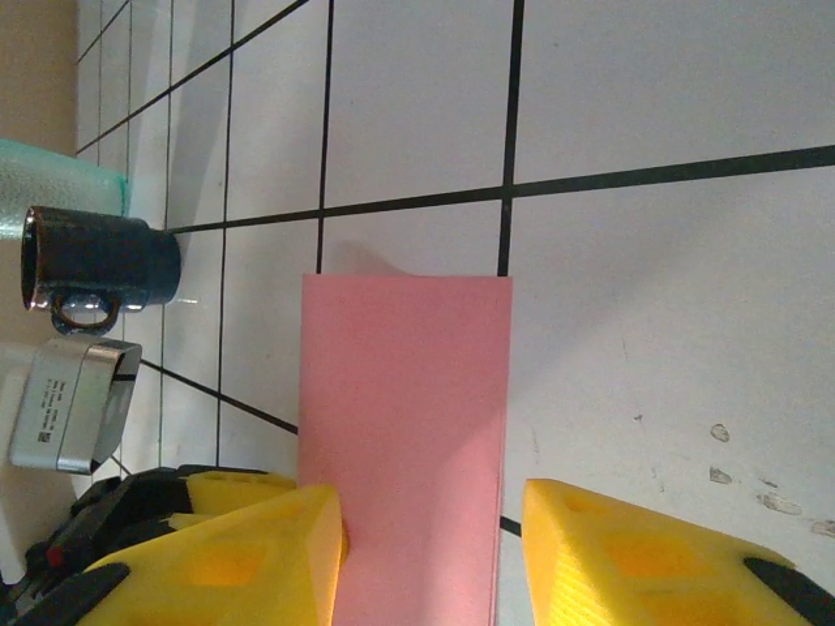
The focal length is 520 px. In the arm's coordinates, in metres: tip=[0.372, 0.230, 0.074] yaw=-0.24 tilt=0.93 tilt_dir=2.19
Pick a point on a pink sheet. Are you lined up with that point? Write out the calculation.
Pink sheet: at (407, 352)
Where the gripper would land if it went straight down: (594, 461)
Error right in the image ≈ -0.069 m
Error up in the image ≈ 0.030 m
Image right, in the arm's axes = (cos(yaw), sin(yaw)) = (cos(-0.24), sin(-0.24)) = (0.971, -0.238)
Image up, in the arm's axes = (-sin(yaw), cos(yaw)) = (0.238, 0.971)
Move = error right * image right + error up * image up = -0.069 * (0.971, -0.238) + 0.030 * (0.238, 0.971) = (-0.060, 0.046) m
Goal = tip + move = (0.372, 0.230) + (-0.060, 0.046) = (0.312, 0.276) m
Distance to move = sqrt((-0.060)^2 + 0.046^2) = 0.076 m
Lined up (within 0.02 m)? 0.076 >= 0.02, so no
